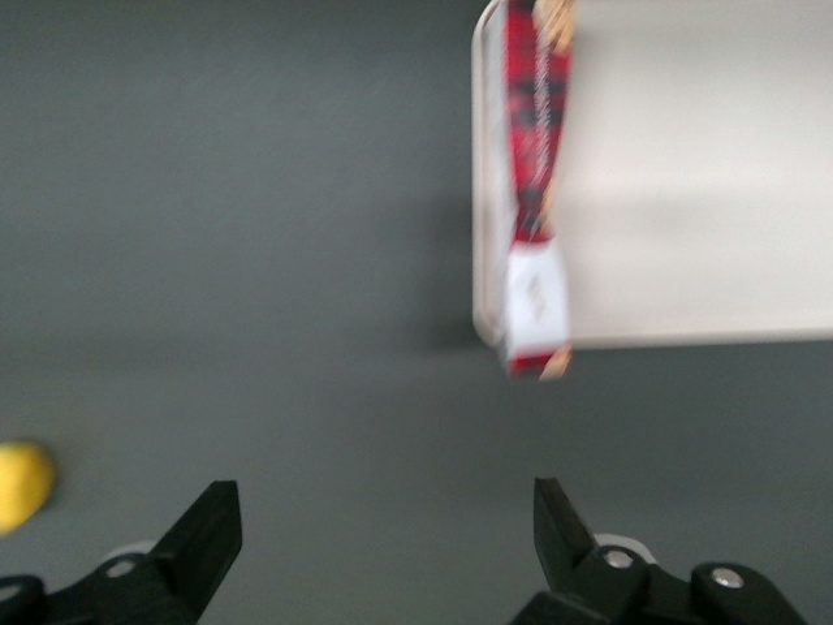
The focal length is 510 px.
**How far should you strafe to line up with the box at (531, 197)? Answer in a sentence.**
That's 8.0 cm to the right.

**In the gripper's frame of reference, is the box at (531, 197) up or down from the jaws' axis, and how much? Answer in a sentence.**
Move the gripper 10.1 cm up.

